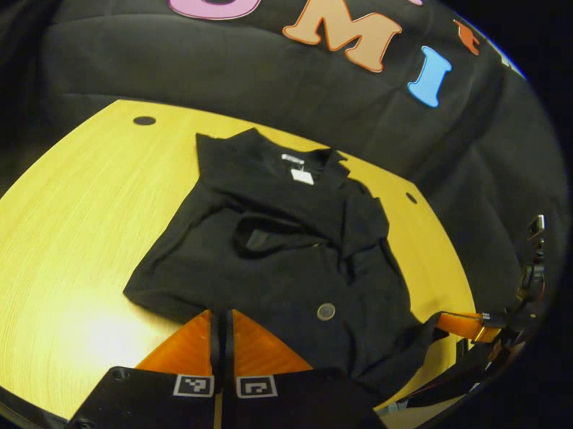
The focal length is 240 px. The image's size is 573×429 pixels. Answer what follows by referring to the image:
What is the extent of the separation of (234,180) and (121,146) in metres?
0.219

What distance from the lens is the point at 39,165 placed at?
186 millimetres

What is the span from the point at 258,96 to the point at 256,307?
25.53 inches

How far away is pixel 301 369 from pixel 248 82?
71.5cm

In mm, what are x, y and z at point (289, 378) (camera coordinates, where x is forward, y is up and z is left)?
(67, -70, -7)

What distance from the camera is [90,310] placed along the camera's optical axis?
126 mm

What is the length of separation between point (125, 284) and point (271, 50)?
699mm

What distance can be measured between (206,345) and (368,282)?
0.251 meters

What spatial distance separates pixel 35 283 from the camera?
4.13 inches

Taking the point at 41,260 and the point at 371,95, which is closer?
the point at 41,260

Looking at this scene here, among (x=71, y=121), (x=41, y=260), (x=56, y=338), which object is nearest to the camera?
(x=56, y=338)

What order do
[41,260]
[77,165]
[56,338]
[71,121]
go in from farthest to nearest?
[71,121]
[77,165]
[41,260]
[56,338]

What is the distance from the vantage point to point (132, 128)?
0.352 metres

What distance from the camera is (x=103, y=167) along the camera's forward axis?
24.9 centimetres

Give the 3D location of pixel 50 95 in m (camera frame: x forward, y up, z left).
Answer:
(0.339, 0.479, 0.725)

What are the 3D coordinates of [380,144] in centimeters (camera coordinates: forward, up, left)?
(77.5, 28.7, -36.6)

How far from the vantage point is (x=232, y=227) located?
0.260 metres

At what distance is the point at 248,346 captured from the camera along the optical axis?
3.76 inches

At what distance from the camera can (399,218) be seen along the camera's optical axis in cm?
54.0

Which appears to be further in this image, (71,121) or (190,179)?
(71,121)

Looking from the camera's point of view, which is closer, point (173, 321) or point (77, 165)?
point (173, 321)

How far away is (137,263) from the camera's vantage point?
0.184m

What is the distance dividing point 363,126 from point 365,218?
1.764 ft
